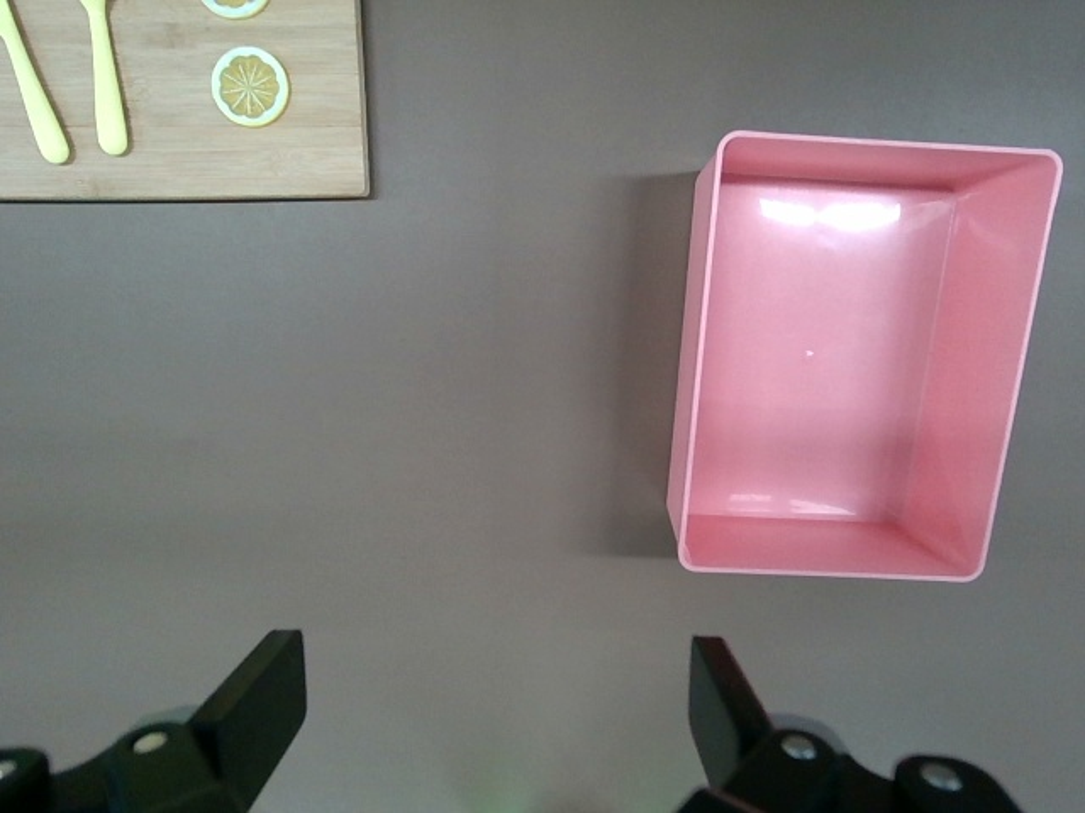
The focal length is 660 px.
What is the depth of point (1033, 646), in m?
0.629
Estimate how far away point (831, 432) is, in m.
0.585
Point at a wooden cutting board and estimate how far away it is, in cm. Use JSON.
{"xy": [190, 153], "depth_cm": 52.5}
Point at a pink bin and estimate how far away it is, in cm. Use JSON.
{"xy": [865, 271], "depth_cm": 55.8}
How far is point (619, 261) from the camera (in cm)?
55.8
